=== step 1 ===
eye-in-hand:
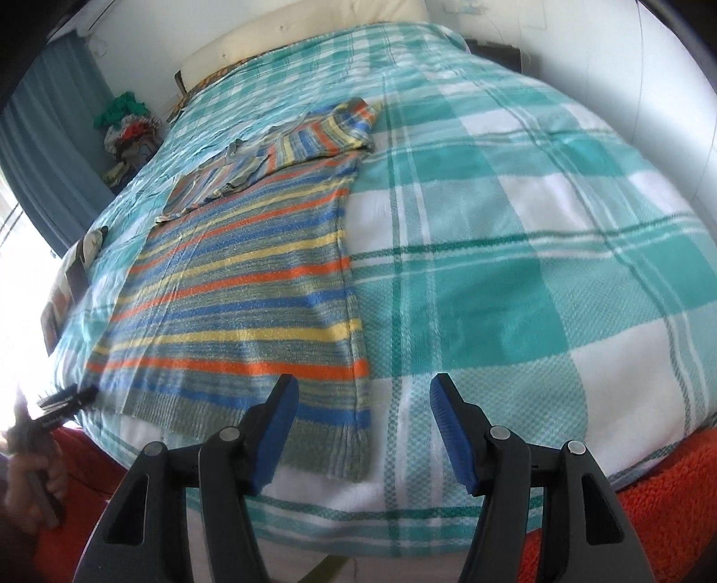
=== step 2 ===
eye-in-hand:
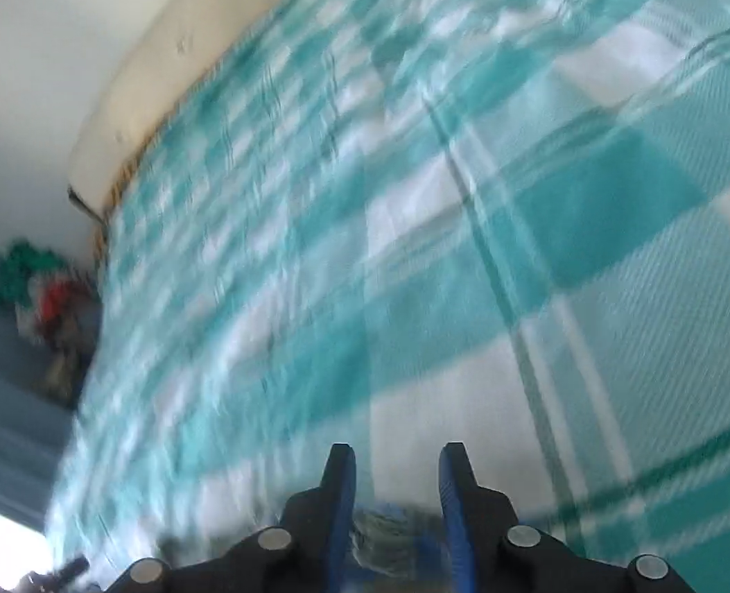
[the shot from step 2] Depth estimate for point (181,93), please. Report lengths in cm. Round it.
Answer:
Maybe 116 cm.
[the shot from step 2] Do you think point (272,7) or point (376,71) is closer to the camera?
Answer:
Point (376,71) is nearer.
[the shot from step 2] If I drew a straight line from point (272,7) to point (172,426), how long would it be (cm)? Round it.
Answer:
Close to 112 cm.
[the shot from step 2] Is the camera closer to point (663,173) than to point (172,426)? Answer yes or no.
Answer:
Yes.
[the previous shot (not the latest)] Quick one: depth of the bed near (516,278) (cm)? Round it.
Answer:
Roughly 15 cm from the viewpoint.
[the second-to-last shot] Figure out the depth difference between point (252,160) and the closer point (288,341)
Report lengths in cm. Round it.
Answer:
Looks like 19 cm.
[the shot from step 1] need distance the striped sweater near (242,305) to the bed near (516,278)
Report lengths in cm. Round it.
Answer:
Best guess: 19 cm.
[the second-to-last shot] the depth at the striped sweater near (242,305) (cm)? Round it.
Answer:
I'd say 20 cm.
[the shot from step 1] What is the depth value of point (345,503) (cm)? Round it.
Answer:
11 cm from the camera.
